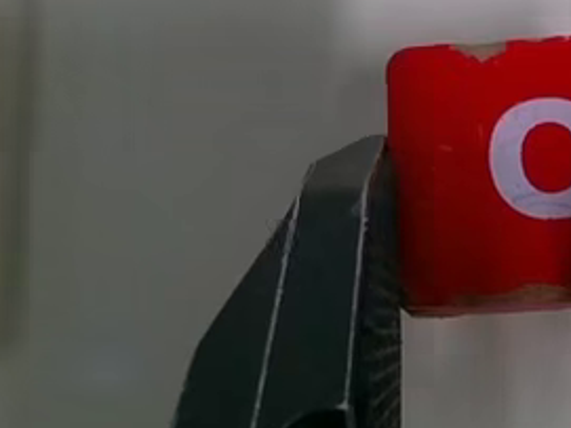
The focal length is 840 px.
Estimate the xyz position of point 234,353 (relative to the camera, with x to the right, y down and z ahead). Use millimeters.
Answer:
(-4, 10, 67)

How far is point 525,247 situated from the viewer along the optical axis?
0.288 ft

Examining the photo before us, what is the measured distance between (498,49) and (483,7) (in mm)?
44

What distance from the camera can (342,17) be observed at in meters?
0.14

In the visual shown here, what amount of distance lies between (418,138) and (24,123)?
0.07m

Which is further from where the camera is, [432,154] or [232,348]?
[432,154]

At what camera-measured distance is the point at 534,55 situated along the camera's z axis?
0.297 feet

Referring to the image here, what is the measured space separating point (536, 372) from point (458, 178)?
0.119 feet

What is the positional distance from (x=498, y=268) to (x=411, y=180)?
14 millimetres

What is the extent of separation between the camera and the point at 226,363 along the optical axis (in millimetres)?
66

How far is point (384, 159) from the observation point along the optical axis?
89 mm

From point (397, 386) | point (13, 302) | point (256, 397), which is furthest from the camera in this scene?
point (13, 302)

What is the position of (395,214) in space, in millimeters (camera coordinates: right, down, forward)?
(12, 0, 91)

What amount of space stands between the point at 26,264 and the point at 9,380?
0.66 inches

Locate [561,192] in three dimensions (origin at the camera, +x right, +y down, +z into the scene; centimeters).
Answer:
(3.0, -0.2, 8.7)

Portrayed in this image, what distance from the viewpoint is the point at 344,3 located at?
0.14m

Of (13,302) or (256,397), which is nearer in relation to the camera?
(256,397)

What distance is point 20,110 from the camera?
0.14 metres

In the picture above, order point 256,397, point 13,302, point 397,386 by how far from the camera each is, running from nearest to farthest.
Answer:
point 256,397 → point 397,386 → point 13,302

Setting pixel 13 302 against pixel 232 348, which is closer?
pixel 232 348

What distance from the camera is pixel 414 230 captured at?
0.09 m

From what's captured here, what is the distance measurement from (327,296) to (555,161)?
0.04m

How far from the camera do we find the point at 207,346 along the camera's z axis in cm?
6.8
